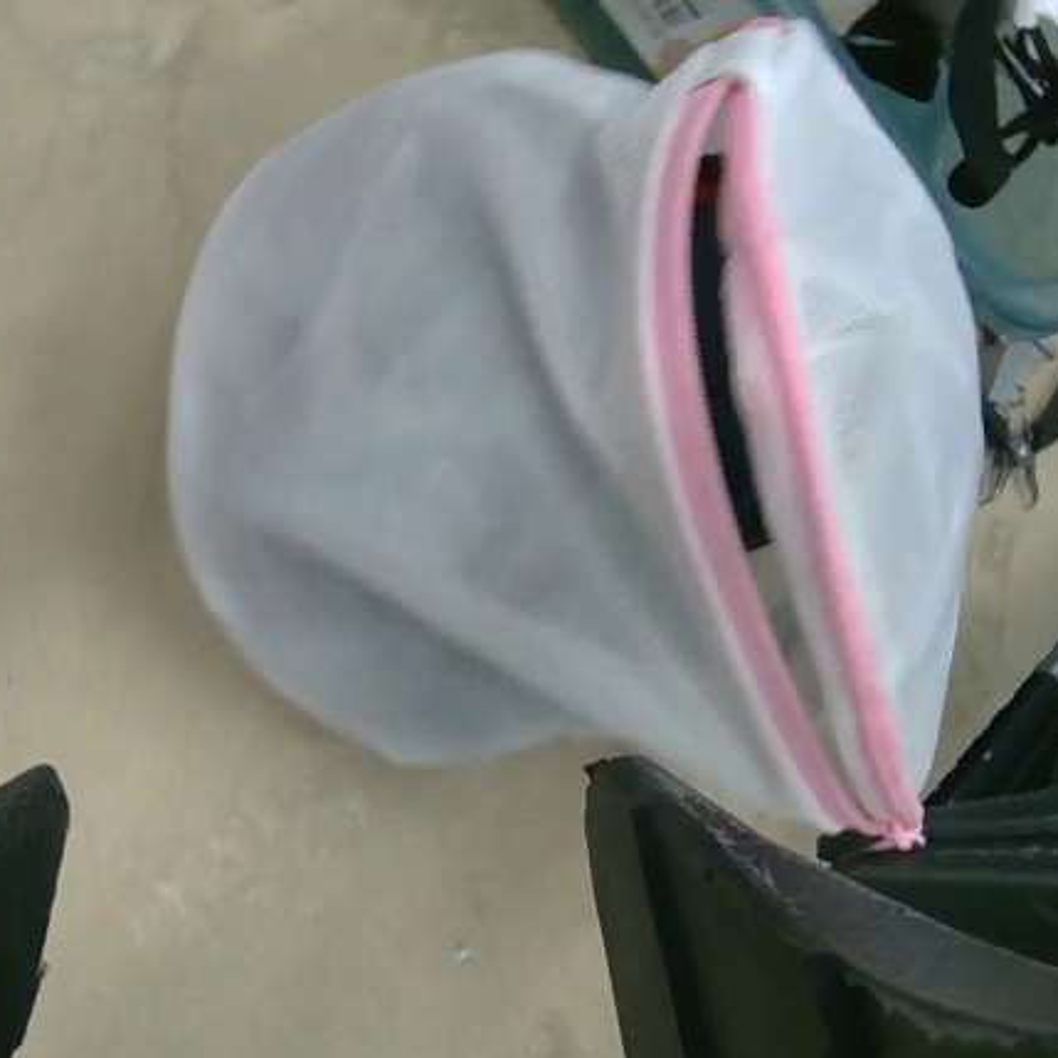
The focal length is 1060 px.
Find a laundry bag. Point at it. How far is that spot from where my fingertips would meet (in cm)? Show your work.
Where the fingertips would meet: pixel (342, 781), depth ≈ 14.8 cm
Laundry bag: pixel (472, 565), depth ≈ 19.7 cm
Ahead = object depth - fingertip depth = 19.7 - 14.8 = 4.9 cm
Right of the fingertips ≈ 2.1 cm
Down from the fingertips ≈ -3.2 cm
Distance = √(ahead² + right² + down²) = √(4.9² + 2.1² + (-3.2)²) = 6.2 cm
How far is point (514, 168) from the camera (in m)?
0.188
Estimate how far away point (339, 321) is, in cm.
20.5
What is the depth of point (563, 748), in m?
0.334
